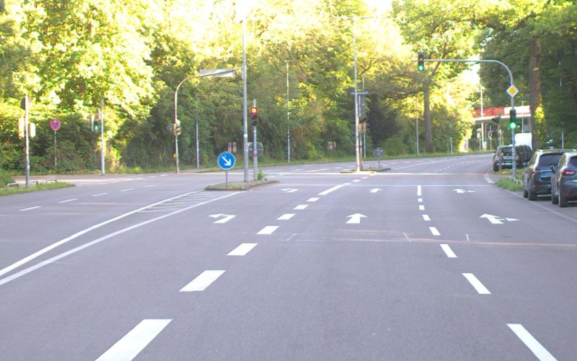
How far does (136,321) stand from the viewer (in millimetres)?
14555

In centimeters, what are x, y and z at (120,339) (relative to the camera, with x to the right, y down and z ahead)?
(-136, 128, 1330)

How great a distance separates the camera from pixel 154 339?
43.4 feet

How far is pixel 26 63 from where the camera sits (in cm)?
6360

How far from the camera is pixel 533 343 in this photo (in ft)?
42.8

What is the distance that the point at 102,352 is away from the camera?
40.8 ft

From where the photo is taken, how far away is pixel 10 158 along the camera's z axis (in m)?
71.6

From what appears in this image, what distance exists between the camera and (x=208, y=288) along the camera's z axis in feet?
59.1

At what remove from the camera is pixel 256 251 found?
2450cm

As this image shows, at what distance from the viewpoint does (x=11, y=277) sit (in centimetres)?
1926
